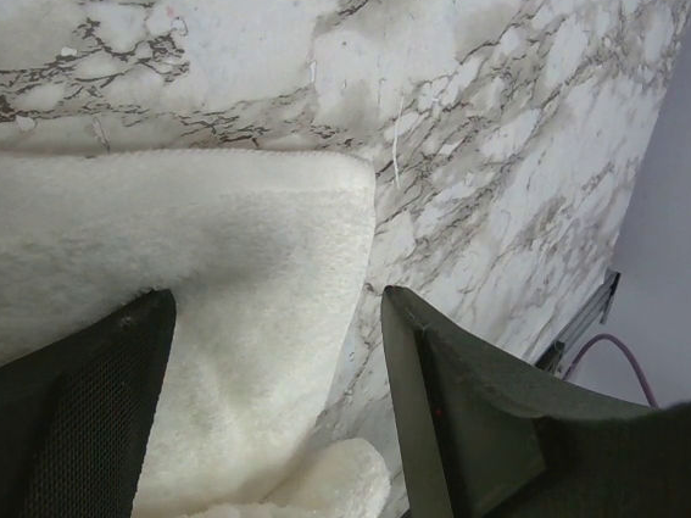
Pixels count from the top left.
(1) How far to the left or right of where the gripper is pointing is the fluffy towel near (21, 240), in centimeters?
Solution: 4.8 cm left.
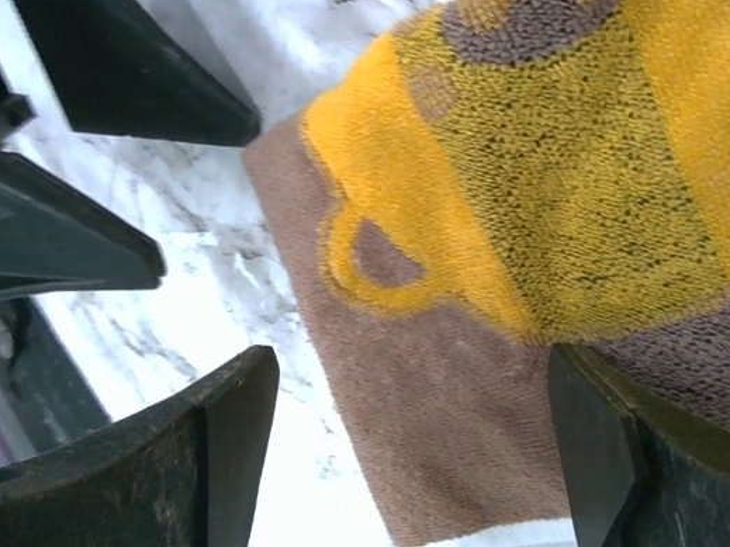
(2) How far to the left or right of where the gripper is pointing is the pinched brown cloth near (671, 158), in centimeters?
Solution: 5.3 cm right.
